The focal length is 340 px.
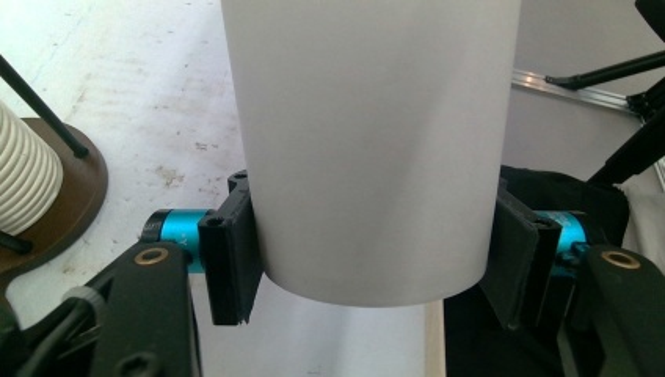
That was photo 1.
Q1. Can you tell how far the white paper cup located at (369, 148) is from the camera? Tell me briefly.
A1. Roughly 5.8 cm from the viewpoint.

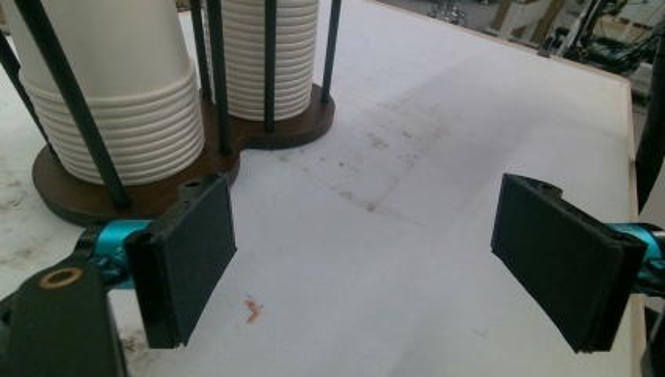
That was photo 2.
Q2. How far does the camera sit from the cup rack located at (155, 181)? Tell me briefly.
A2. 18.2 cm, roughly.

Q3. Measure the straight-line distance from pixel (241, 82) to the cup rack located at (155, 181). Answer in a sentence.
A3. It's about 8.7 cm.

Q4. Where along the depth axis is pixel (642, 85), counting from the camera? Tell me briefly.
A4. Roughly 214.1 cm from the viewpoint.

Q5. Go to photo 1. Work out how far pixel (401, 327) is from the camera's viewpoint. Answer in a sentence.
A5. Its depth is about 20.0 cm.

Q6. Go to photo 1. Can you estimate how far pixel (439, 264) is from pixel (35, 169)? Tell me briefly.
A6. Roughly 22.3 cm.

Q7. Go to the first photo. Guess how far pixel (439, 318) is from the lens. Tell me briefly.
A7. 20.5 cm or so.

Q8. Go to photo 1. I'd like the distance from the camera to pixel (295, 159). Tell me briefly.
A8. Somewhere near 6.1 cm.

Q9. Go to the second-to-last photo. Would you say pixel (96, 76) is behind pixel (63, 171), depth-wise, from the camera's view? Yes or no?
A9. Yes

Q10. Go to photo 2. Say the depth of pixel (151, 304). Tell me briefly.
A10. Estimated at 6.9 cm.

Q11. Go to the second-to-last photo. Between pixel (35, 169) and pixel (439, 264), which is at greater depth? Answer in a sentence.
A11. Pixel (35, 169) is the more distant one.

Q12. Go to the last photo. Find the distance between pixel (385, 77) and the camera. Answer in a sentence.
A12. Its depth is about 36.6 cm.

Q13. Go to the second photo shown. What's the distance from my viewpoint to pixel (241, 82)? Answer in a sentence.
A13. Pixel (241, 82) sits about 22.6 cm away.

